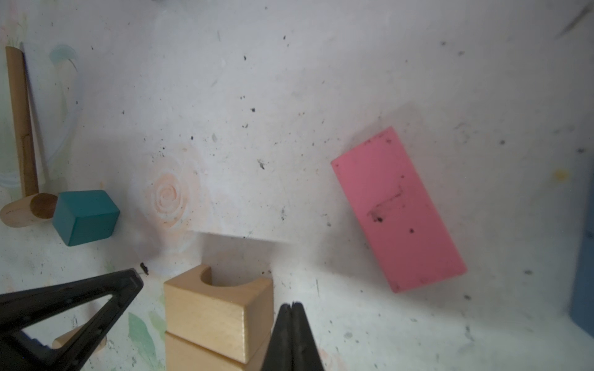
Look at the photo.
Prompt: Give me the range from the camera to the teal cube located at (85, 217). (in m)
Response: Approximately 0.163 metres

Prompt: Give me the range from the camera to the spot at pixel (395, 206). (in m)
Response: Approximately 0.086 metres

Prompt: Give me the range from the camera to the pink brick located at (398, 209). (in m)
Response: Approximately 0.086 metres

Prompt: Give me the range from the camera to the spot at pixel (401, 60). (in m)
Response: Approximately 0.093 metres

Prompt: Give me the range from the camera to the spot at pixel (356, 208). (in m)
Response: Approximately 0.092 metres

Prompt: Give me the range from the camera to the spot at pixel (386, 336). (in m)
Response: Approximately 0.105 metres

